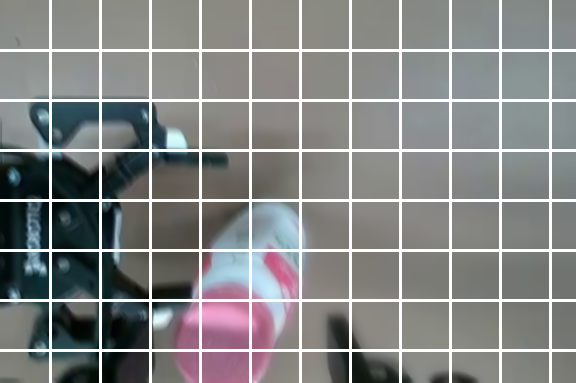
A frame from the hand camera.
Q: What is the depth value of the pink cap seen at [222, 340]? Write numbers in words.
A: Fifteen centimetres
